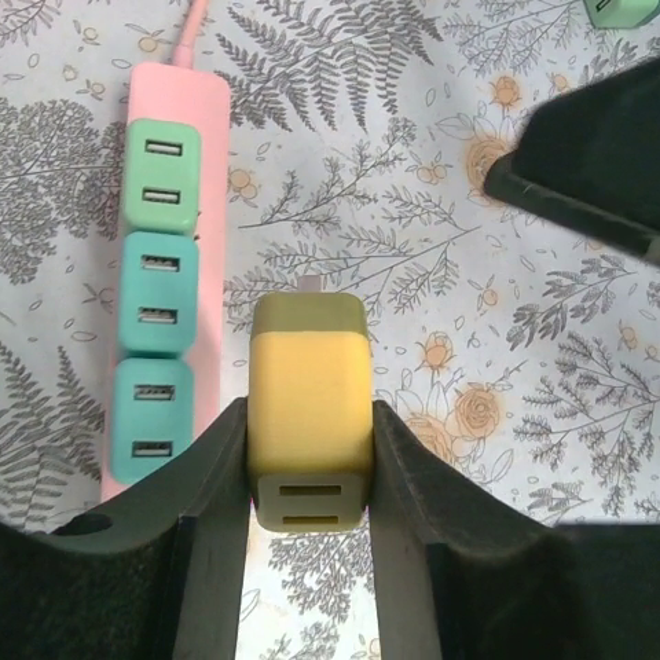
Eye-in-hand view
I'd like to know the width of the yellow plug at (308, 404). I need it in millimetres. 25 mm
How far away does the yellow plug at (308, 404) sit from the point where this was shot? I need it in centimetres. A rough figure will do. Depth: 12 cm.
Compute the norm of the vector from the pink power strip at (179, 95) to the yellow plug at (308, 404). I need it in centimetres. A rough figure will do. Roughly 19 cm in a straight line.
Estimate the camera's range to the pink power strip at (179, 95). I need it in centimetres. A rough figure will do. Approximately 26 cm.
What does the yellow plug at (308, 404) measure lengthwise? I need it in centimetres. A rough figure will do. Roughly 5 cm at its longest.
